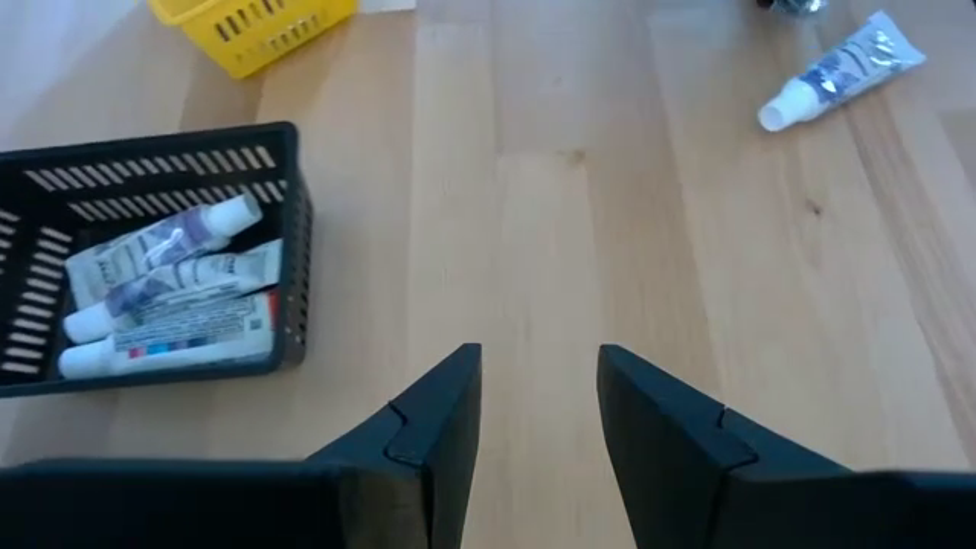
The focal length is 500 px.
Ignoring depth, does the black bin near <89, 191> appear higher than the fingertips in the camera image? yes
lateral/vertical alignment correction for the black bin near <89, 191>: 21.0 centimeters left, 1.4 centimeters up
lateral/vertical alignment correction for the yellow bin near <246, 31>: 14.7 centimeters left, 9.2 centimeters up
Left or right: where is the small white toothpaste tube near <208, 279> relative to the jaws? left
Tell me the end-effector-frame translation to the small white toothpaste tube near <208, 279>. 14.5 centimeters left, 2.4 centimeters down, 12.1 centimeters forward
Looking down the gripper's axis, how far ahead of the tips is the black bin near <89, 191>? 14.4 centimeters
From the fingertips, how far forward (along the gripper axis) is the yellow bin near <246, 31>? 20.5 centimeters
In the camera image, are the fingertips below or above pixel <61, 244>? below
